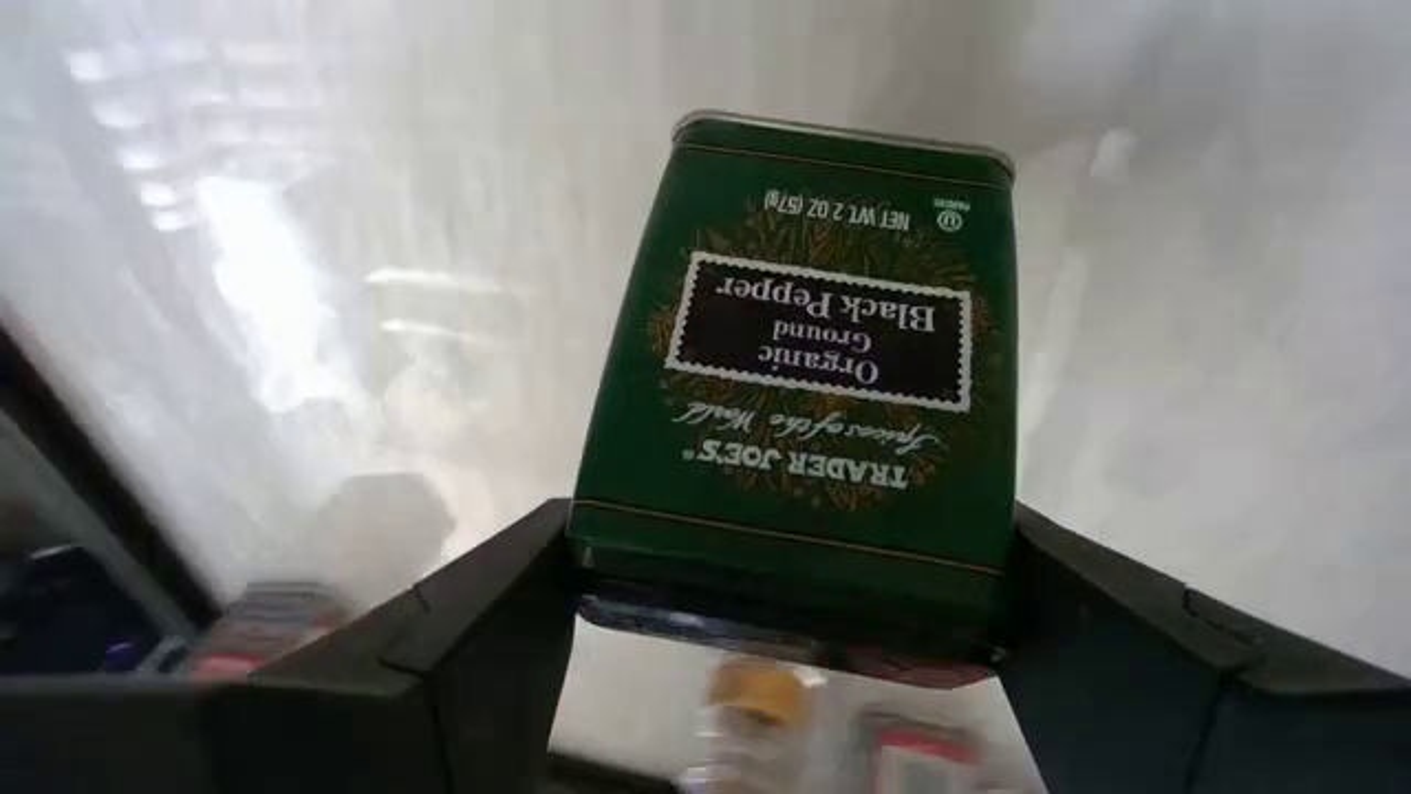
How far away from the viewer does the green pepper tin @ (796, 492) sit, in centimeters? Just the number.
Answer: 8.5
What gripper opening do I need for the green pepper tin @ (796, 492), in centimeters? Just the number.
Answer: 5.3
